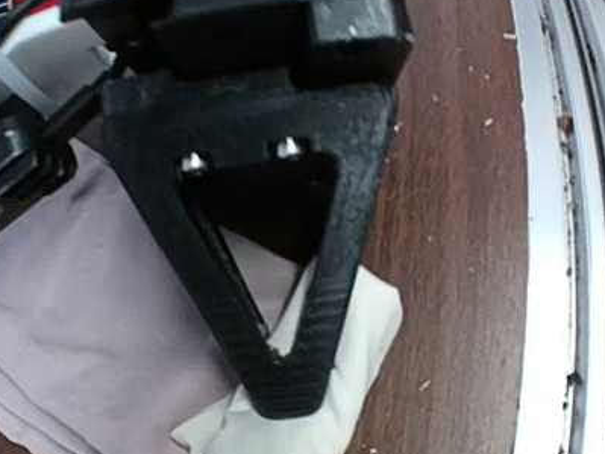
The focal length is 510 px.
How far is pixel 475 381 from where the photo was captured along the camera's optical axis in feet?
0.436

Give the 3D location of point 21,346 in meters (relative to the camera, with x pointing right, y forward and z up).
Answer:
(-0.094, 0.149, -0.039)

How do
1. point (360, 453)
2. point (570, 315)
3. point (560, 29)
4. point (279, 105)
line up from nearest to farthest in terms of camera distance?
point (279, 105) → point (360, 453) → point (570, 315) → point (560, 29)

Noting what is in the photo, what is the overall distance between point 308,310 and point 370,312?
0.071 feet

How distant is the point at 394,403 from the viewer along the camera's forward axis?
0.437 feet

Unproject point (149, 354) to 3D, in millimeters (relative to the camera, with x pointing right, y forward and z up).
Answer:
(-46, 144, -38)

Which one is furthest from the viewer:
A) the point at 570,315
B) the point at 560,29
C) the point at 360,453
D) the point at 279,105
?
the point at 560,29

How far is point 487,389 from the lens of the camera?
131mm

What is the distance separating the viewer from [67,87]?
12.6 centimetres

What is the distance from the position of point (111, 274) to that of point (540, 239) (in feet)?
0.460

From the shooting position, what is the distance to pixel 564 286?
149mm

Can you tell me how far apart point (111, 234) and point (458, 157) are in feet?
0.406

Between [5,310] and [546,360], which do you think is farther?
[5,310]

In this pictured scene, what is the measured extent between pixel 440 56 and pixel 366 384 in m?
0.147

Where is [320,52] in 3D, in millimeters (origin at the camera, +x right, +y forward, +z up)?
(4, 90, 32)

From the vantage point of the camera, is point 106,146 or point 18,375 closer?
point 106,146

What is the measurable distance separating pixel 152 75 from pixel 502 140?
12.9cm

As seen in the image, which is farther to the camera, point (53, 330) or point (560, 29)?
point (560, 29)

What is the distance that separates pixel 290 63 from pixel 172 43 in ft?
0.086

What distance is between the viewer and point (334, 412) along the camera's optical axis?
11.8cm

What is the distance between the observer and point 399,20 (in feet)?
0.288

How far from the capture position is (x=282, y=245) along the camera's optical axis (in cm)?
14.8

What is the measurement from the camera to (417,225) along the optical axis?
0.536ft
